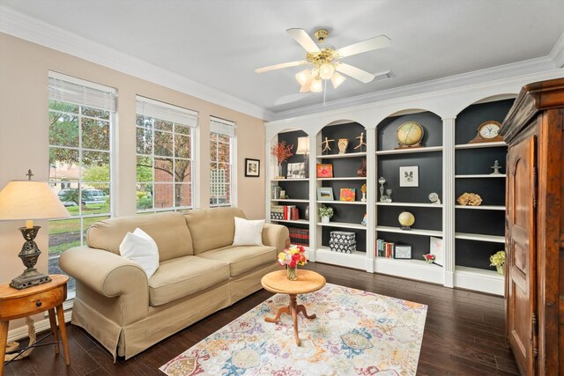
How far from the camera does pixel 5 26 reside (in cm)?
221

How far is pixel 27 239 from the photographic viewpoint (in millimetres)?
1965

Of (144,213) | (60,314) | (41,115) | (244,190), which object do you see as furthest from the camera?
(244,190)

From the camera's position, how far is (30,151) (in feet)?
7.80

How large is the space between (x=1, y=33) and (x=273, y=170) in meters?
3.80

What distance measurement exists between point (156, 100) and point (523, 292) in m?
3.96

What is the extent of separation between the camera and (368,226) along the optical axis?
3969 mm

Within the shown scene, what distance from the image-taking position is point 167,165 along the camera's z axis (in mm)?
3592

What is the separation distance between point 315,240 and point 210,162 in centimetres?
219

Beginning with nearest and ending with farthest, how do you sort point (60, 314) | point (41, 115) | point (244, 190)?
point (60, 314) < point (41, 115) < point (244, 190)

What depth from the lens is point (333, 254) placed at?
14.3 feet

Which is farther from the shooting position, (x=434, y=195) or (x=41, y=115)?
(x=434, y=195)

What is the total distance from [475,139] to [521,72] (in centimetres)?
92

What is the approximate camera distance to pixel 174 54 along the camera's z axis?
9.59 ft

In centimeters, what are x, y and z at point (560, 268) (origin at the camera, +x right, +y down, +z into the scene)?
(134, 39, 127)

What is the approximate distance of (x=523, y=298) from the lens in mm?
1594

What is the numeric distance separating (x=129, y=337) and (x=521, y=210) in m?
2.85

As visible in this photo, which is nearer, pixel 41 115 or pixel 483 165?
pixel 41 115

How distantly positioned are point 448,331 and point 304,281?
137cm

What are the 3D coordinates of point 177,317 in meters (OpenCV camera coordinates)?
(-0.93, 1.15, 2.34)

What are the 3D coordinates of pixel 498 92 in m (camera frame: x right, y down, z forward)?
(2.56, -1.14, 3.12)

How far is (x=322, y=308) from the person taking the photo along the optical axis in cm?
278
